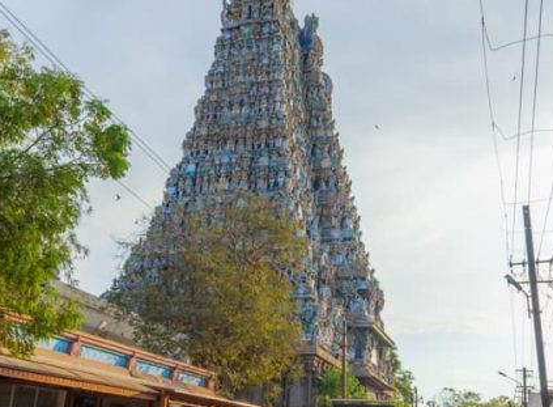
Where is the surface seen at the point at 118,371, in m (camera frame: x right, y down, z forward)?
(-4.99, 5.28, 18.37)

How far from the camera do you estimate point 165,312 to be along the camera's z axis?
26.3m

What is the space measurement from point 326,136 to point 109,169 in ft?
189

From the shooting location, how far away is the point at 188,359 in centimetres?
2662

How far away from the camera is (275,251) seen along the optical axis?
2934 cm

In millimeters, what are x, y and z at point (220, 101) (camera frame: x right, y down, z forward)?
(-5411, -9735, 57670)

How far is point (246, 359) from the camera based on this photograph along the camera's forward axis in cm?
2695

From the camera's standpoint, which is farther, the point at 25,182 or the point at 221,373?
the point at 221,373

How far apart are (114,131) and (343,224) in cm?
5304

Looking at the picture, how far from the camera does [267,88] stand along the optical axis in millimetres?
57113

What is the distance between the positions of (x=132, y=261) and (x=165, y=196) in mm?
24228

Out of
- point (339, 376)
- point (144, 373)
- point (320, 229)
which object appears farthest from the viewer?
point (320, 229)

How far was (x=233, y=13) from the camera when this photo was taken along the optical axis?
64.2 meters

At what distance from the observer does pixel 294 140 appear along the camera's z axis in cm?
5784

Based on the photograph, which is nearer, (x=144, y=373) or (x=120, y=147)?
(x=120, y=147)

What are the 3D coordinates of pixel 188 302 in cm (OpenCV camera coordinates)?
(-394, 447, 2635)

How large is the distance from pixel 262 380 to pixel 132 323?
6.60 m

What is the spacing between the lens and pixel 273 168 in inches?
2053

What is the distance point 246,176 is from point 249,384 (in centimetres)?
2577

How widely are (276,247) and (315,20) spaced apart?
54979 millimetres

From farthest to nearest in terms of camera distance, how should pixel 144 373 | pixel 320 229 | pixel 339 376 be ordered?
1. pixel 320 229
2. pixel 339 376
3. pixel 144 373

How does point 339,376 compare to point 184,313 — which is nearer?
point 184,313

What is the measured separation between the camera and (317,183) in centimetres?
6562
